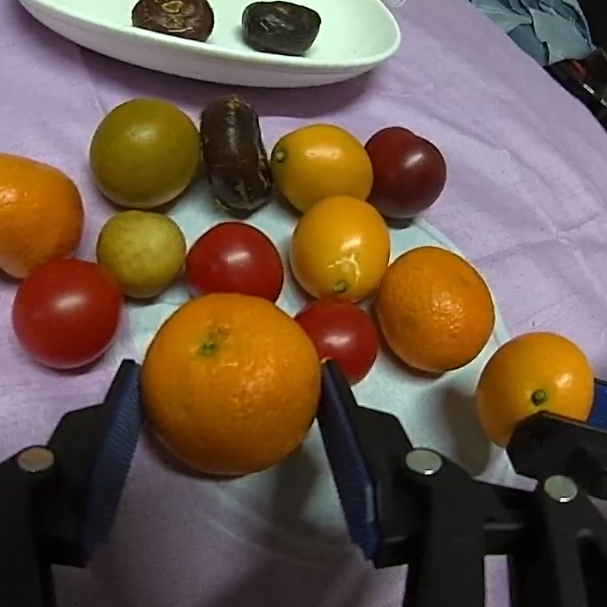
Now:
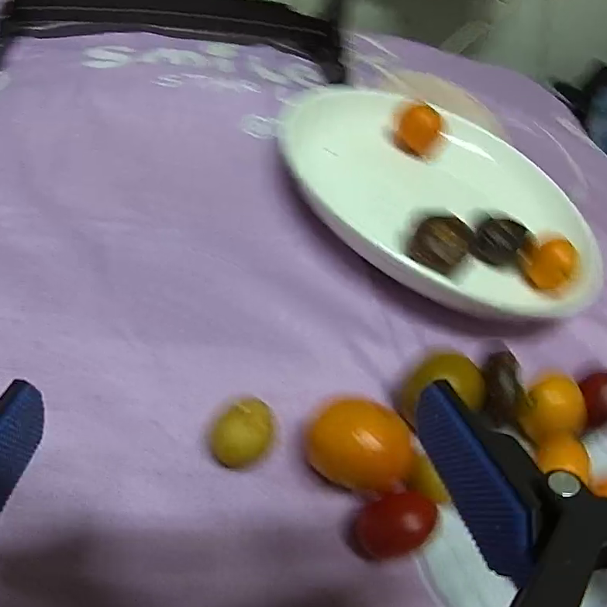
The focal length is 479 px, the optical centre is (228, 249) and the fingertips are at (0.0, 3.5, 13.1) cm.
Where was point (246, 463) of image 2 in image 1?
out of view
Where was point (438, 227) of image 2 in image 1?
out of view
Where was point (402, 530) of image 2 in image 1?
[60, 309]
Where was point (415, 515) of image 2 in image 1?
[81, 293]
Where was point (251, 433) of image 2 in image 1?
out of view
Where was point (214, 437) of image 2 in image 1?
out of view
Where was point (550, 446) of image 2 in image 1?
[320, 212]
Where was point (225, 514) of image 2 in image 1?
out of view
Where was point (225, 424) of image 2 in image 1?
out of view
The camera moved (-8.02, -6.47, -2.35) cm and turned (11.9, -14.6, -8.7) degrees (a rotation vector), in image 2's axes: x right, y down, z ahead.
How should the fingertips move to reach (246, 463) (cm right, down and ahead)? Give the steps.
Match in image 1: out of view, so can't triangulate
Estimated depth ≈ 16.7 cm
Right of the camera ≈ 0.7 cm
Down from the camera ≈ 8.1 cm
Offset = (right, down, depth) − fingertips = (0.7, 8.1, 16.7) − (0.0, 3.5, 13.1) = (0.7, 4.6, 3.6) cm
Between the fingers? no
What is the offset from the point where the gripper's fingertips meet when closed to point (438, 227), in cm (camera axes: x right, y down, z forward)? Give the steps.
Match in image 1: out of view, so can't triangulate
Estimated depth ≈ 26.3 cm
Right of the camera ≈ 12.4 cm
Down from the camera ≈ -1.3 cm
Offset = (right, down, depth) − fingertips = (12.4, -1.3, 26.3) − (0.0, 3.5, 13.1) = (12.4, -4.8, 13.2) cm
Between the fingers? no
